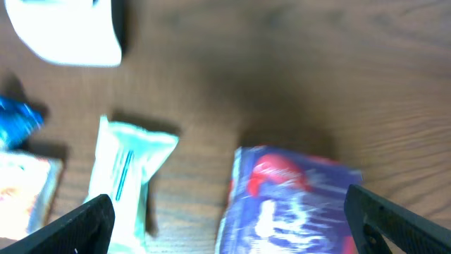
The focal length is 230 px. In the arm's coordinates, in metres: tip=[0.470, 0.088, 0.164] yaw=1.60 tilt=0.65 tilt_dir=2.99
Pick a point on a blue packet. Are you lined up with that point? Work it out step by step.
Blue packet: at (21, 119)
Where the gripper would land if it went straight down: (203, 186)
Offset right in the image ≈ -0.187 m
Offset up in the image ≈ 0.067 m
Image right, in the arm's axes = (cos(yaw), sin(yaw)) = (cos(1.60), sin(1.60)) = (-0.029, 1.000)
Image up, in the arm's axes = (-sin(yaw), cos(yaw)) = (-1.000, -0.029)
Move = offset right × image right + offset up × image up = -0.187 × (-0.029, 1.000) + 0.067 × (-1.000, -0.029) = (-0.062, -0.189) m
Goal = tip + move = (0.470, 0.088) + (-0.062, -0.189) = (0.408, -0.101) m
Distance to move = √((-0.062)² + (-0.189)²) = 0.199 m
Lined up (within 0.02 m)? 0.199 ≥ 0.02, so no
